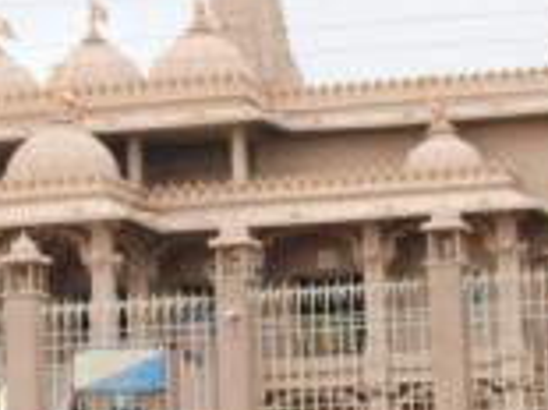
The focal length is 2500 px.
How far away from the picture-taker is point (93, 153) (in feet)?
122

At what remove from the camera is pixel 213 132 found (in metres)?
40.0

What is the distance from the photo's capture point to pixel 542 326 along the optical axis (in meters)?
22.2

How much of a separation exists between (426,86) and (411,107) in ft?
1.32

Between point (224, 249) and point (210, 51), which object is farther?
point (210, 51)

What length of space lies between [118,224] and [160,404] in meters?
13.6

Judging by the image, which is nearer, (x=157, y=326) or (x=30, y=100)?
(x=157, y=326)

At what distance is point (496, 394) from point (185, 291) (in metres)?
17.1

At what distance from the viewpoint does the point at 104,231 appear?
36.2 meters

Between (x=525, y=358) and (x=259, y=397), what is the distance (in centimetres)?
237

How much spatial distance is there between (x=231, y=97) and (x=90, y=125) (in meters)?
2.32

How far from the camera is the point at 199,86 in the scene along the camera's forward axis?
1563 inches

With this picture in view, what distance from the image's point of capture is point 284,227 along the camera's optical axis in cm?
3697

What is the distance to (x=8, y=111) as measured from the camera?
40.6 meters

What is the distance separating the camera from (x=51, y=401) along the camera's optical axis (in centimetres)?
2324

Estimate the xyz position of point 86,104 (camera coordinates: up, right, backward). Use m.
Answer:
(1.63, -3.02, -40.30)

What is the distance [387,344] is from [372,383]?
37cm

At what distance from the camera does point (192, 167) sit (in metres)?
41.3

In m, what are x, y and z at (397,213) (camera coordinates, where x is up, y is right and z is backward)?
(-0.13, 1.76, -36.22)

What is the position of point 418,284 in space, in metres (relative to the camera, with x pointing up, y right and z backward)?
(-0.71, 1.28, -22.40)

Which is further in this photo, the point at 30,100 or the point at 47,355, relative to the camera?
the point at 30,100
